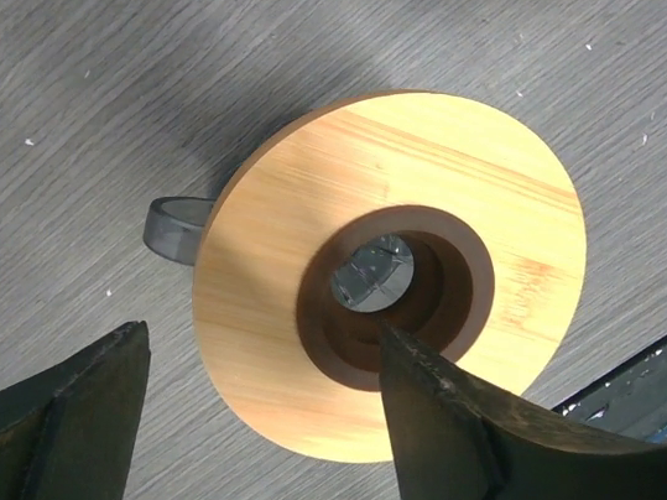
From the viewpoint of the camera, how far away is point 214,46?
0.688 feet

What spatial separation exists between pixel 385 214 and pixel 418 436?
0.06 metres

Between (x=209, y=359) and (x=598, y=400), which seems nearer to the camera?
(x=209, y=359)

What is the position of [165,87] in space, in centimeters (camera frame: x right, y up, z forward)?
(-6.8, 6.5, 21.0)

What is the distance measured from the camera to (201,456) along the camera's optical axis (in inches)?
11.03

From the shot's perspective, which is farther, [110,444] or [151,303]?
[151,303]

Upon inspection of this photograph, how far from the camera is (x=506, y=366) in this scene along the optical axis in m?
0.18

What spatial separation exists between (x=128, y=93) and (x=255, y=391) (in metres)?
0.13

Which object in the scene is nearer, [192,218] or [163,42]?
[192,218]

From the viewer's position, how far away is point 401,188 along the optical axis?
147mm

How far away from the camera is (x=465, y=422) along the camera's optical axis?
0.282 feet

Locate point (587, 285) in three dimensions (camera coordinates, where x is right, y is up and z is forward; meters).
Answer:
(0.132, -0.019, 0.297)

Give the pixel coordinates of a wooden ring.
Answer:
(489, 204)

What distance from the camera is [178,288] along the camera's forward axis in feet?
0.80

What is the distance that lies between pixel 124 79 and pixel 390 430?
0.539 ft

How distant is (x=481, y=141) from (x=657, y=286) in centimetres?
21.5

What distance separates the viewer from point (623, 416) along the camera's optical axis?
0.34m

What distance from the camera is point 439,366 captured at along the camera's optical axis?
0.363 feet
